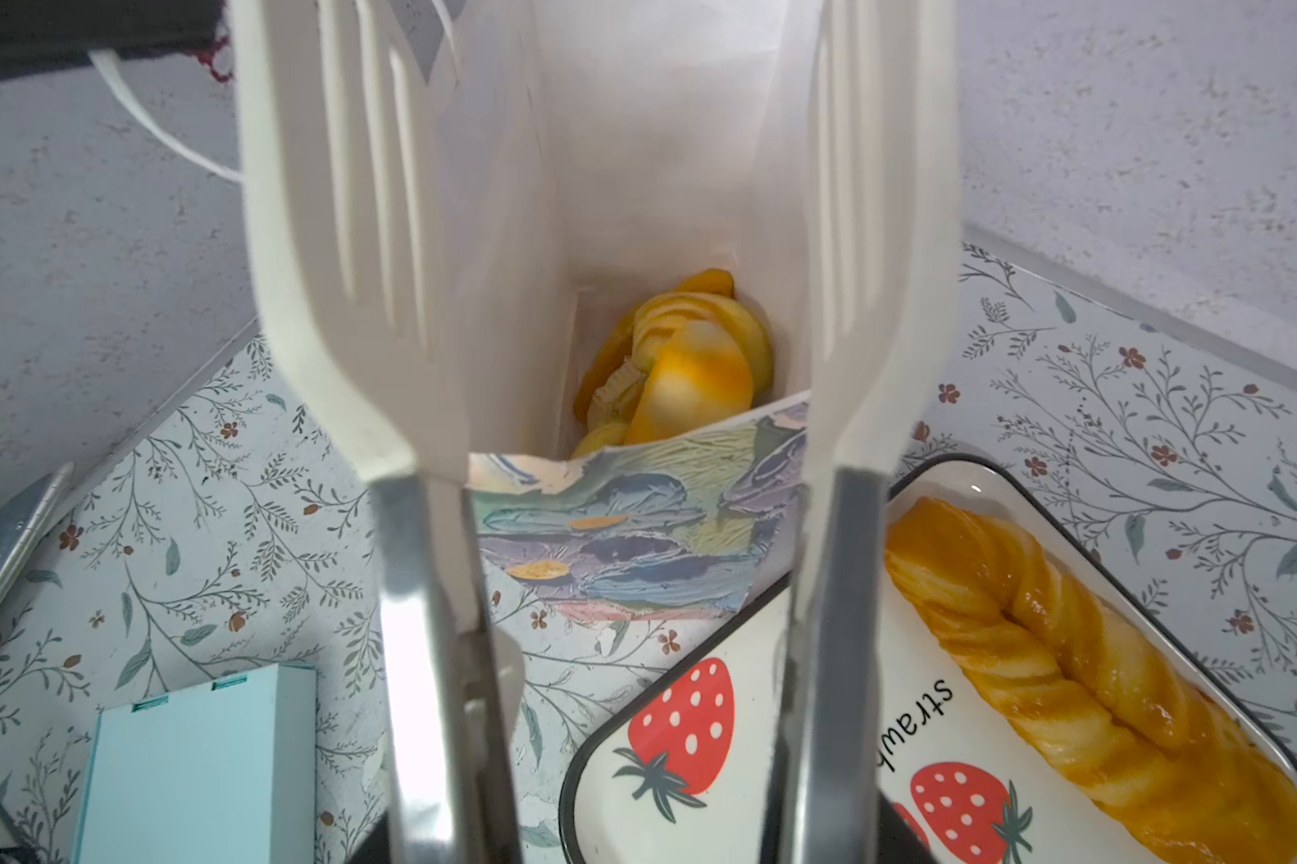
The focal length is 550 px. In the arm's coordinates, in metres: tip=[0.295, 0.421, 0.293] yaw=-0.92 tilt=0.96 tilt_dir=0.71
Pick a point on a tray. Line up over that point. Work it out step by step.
Tray: pixel (661, 850)
Where the gripper would land: (675, 749)
Error right in the image ≈ -0.010 m
Error up in the image ≈ -0.046 m
Image right, in the arm's axes = (cos(yaw), sin(yaw)) = (cos(-0.92), sin(-0.92)) = (0.606, -0.796)
Image up, in the arm's axes = (-sin(yaw), cos(yaw)) = (0.796, 0.606)
Move = error right × image right + error up × image up = -0.010 × (0.606, -0.796) + (-0.046) × (0.796, 0.606) = (-0.043, -0.020) m
Goal = tip + move = (0.295, 0.421) + (-0.043, -0.020) = (0.252, 0.401) m
Distance to move = √((-0.043)² + (-0.020)²) = 0.047 m
Lined up before moving (within 0.02 m)? 0.047 ≥ 0.02, so no
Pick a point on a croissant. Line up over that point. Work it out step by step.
Croissant: pixel (1054, 659)
Where the gripper would land: (675, 749)
Error right in the image ≈ 0.217 m
Error up in the image ≈ 0.041 m
Image right, in the arm's axes = (cos(yaw), sin(yaw)) = (cos(-0.92), sin(-0.92)) = (0.606, -0.796)
Image up, in the arm's axes = (-sin(yaw), cos(yaw)) = (0.796, 0.606)
Move = error right × image right + error up × image up = 0.217 × (0.606, -0.796) + 0.041 × (0.796, 0.606) = (0.164, -0.148) m
Goal = tip + move = (0.295, 0.421) + (0.164, -0.148) = (0.459, 0.273) m
Distance to move = √(0.164² + (-0.148)²) = 0.221 m
Lined up before moving (within 0.02 m)? 0.221 ≥ 0.02, so no
